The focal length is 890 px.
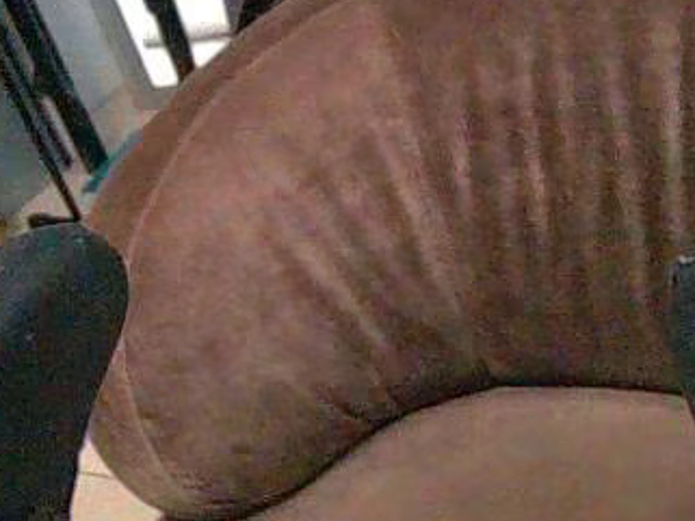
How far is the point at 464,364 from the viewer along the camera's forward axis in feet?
2.436

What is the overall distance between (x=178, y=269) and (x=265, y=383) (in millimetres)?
112

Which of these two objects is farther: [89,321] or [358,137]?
[358,137]

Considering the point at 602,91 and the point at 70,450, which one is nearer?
the point at 70,450

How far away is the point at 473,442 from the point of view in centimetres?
70.1

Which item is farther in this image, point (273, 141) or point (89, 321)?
point (273, 141)

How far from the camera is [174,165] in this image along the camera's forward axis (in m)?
0.667

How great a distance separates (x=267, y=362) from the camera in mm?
677

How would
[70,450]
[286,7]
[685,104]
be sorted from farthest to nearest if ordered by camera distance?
[286,7]
[685,104]
[70,450]

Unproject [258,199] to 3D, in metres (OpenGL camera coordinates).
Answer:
(-0.068, 0.046, -0.666)

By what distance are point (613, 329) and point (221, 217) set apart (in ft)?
1.014

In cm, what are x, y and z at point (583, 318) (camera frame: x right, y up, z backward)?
(18.1, -4.4, -68.4)

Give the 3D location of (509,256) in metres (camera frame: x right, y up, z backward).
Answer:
(0.125, 0.004, -0.686)

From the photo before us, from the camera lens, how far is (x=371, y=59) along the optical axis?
0.681 metres

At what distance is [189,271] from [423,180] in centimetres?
19.3

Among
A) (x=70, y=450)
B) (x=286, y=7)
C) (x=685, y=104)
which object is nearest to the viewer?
(x=70, y=450)

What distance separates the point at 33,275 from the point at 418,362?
26.14 inches

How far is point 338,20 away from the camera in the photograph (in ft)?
2.274

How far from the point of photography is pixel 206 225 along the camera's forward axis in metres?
0.655

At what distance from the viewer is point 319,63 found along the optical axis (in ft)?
2.245

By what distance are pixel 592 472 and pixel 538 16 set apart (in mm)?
332

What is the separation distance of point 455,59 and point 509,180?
10.1 cm

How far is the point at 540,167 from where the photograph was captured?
2.152 ft
